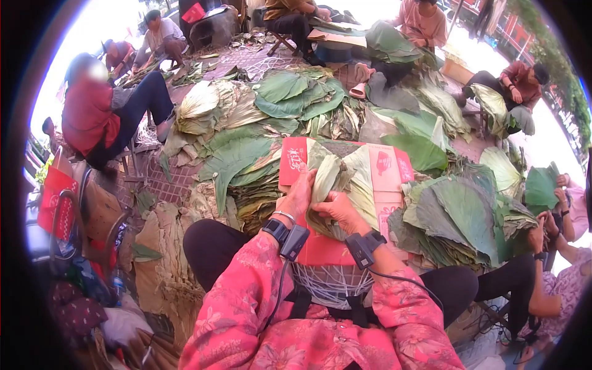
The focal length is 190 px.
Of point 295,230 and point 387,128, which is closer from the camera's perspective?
point 295,230

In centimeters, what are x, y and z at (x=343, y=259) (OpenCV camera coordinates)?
(8.0, 18.5, 48.0)

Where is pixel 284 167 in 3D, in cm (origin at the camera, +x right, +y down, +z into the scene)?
(-8.7, -7.1, 56.4)

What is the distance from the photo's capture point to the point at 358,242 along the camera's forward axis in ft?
1.092

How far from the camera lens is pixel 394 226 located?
52.2 centimetres

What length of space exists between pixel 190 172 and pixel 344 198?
0.823m

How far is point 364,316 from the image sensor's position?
1.085 ft

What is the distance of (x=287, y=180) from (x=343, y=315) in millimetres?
392

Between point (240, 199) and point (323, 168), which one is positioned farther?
point (240, 199)

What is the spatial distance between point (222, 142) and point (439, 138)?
3.392 ft

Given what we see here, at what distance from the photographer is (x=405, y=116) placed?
902 millimetres

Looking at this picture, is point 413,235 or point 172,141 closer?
point 413,235

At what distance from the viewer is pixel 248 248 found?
0.321 m

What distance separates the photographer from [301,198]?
0.425 metres

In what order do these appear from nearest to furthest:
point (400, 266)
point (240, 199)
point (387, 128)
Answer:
1. point (400, 266)
2. point (240, 199)
3. point (387, 128)

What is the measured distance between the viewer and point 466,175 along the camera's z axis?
76.5cm

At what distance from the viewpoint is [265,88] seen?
1021mm

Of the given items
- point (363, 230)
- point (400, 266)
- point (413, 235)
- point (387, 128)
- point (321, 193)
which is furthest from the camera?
point (387, 128)

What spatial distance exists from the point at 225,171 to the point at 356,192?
541 mm

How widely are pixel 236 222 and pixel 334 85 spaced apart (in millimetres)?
885

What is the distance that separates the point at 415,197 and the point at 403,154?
0.659ft

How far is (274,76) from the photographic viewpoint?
1056 mm

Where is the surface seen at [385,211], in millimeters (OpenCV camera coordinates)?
(216, 62, 540)
